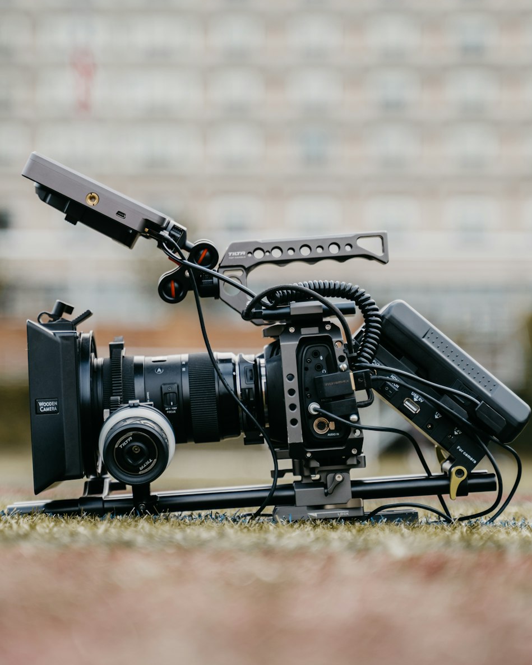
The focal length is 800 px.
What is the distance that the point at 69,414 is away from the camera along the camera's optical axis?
2790 mm

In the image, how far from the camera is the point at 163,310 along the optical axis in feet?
71.3

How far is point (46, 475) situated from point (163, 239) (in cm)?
92

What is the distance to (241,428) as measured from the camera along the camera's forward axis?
9.75ft

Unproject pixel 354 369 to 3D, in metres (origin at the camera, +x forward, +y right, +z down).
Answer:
(2.83, 0.31, 0.13)

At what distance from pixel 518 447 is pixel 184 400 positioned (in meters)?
8.82

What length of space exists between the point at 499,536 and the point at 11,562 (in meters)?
1.31

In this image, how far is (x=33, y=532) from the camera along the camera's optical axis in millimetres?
2220

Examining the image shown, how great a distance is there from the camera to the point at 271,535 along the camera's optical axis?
7.20 feet

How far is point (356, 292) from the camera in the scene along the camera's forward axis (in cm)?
289

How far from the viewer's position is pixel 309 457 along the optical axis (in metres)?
2.79

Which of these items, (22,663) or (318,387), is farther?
(318,387)

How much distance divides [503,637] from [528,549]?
55 cm

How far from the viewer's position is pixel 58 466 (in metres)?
2.78

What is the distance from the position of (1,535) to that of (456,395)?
5.24 ft

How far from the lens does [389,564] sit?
6.10ft

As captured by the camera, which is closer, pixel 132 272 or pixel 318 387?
pixel 318 387

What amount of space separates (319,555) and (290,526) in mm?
623

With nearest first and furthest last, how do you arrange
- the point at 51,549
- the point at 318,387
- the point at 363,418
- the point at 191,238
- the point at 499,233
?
1. the point at 51,549
2. the point at 318,387
3. the point at 363,418
4. the point at 191,238
5. the point at 499,233

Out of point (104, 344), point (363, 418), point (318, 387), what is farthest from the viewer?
point (104, 344)

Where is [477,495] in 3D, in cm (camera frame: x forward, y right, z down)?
(549, 145, 112)

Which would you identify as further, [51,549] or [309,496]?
[309,496]

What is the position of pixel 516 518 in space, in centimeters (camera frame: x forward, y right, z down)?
(310, 97, 72)
